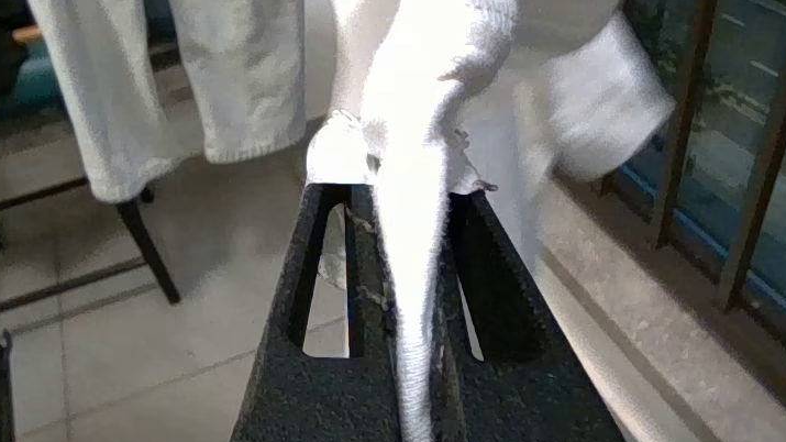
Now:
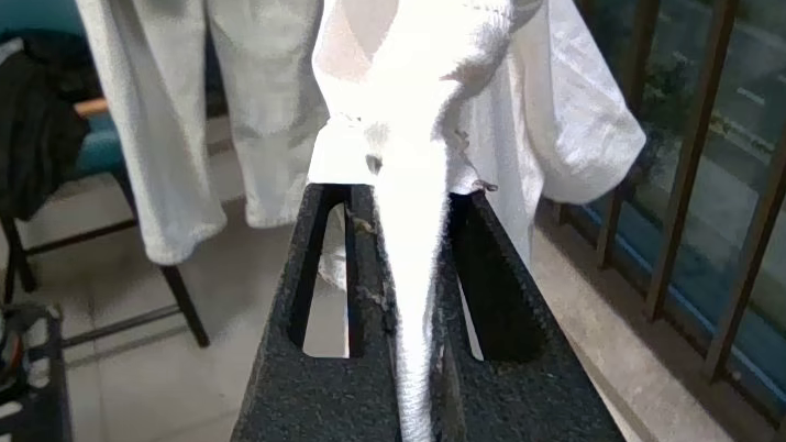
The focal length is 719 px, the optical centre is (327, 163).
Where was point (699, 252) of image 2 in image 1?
[709, 163]
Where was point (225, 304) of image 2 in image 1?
[199, 259]
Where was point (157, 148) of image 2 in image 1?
[95, 68]
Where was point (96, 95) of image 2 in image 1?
[36, 20]
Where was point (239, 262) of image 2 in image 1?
[213, 215]
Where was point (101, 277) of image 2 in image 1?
[69, 234]
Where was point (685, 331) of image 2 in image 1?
[694, 257]
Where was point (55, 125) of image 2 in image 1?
out of view
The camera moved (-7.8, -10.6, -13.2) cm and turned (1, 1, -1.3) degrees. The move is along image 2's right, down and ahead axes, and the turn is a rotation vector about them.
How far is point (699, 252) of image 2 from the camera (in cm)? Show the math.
In image 1: (709, 163)
Lens distortion: small
With the camera's turn undone = (709, 163) rotated by (-1, -1, 1.3) degrees = (693, 184)
Parallax in y = 184 − 252 = -68 px
Pixels from centre = 184 − 163 = 21 px
Depth = (focal length × move down − pixels from centre × move ahead) ÷ parallax = (719 × (-10.6) − 21 × (-13.2)) ÷ (-68) = (-7621.4 − (-277.2)) ÷ (-68) = -7344.2 ÷ (-68) = 108.0 cm
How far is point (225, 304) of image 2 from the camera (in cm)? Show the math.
In image 1: (199, 259)
Lens distortion: small
With the camera's turn undone = (199, 259) rotated by (-1, -1, 1.3) degrees = (183, 269)
Parallax in x = 183 − 225 = -42 px
Pixels from centre = 183 − 327 = -144 px
Depth = (focal length × move right − pixels from centre × move ahead) ÷ parallax = (719 × (-7.8) − (-144) × (-13.2)) ÷ (-42) = (-5608.2 − 1900.8) ÷ (-42) = -7509 ÷ (-42) = 178.8 cm
